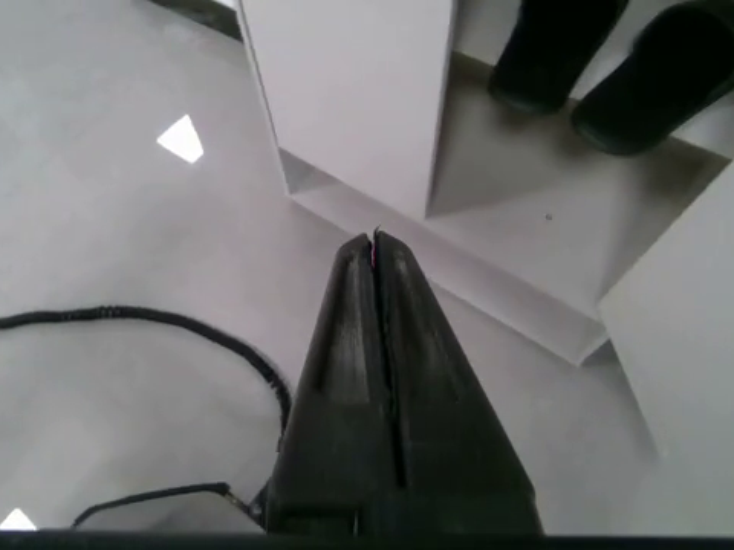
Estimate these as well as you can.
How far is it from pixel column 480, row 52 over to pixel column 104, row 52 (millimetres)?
986 mm.
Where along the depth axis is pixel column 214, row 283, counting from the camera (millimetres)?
860 mm.
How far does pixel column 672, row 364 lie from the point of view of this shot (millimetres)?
505 mm.
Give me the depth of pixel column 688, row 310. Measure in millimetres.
472 mm.
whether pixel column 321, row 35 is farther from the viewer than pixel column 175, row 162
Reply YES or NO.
NO.
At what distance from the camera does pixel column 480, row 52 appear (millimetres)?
569 mm.
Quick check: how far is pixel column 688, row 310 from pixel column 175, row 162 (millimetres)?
894 mm.
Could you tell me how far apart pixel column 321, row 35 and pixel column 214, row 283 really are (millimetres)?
467 mm.
